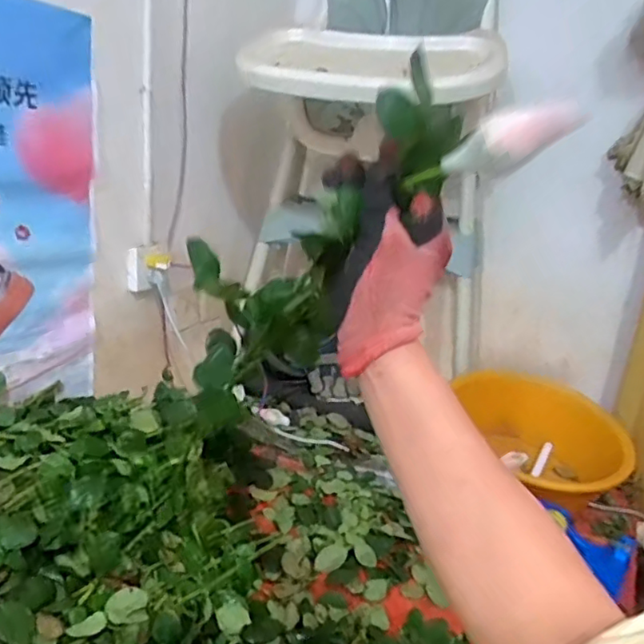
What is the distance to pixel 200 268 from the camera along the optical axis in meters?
0.524

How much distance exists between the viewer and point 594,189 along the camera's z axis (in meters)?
1.272

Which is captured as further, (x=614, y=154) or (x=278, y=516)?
(x=614, y=154)

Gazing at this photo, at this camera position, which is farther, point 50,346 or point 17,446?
point 50,346

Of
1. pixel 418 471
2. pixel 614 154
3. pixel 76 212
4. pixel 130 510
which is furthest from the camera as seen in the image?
pixel 614 154

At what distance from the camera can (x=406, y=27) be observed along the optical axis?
1339mm

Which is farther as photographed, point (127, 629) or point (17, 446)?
point (17, 446)

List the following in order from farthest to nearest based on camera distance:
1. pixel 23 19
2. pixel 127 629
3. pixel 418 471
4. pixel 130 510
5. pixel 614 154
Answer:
1. pixel 614 154
2. pixel 23 19
3. pixel 130 510
4. pixel 127 629
5. pixel 418 471

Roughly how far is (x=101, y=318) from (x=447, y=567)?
92.8 centimetres

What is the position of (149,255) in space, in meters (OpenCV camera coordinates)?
(-0.342, -0.132, 1.187)

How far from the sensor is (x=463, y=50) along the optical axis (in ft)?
3.509

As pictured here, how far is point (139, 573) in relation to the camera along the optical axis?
764 mm

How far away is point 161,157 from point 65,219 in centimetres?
24.1

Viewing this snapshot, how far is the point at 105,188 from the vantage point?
1083mm

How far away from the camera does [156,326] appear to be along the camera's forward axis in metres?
1.258

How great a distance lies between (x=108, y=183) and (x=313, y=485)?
0.674 meters

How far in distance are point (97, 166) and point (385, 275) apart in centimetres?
83.8

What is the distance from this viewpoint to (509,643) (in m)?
0.338

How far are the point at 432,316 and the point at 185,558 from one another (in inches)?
34.96

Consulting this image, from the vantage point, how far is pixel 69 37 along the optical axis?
934mm

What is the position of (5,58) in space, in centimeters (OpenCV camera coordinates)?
(-45.2, -37.6, 85.7)

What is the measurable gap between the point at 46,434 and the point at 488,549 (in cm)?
70.5

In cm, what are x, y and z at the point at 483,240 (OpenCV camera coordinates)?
(38.7, -19.6, 143.4)
